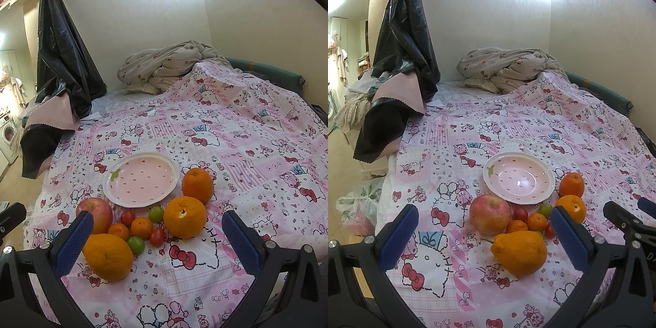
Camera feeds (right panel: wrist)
Input: Which is further off, the pink strawberry-patterned plate at (518, 182) or the red apple at (490, 213)?
Output: The pink strawberry-patterned plate.
Input: how far apart the spot at pixel (394, 243) and the pink strawberry-patterned plate at (518, 182)
[cm]
Output: 38.3cm.
Input: Of the two, the crumpled blanket at (503, 68) and the spot at pixel (552, 154), which is closest to the camera?
Output: The spot at pixel (552, 154).
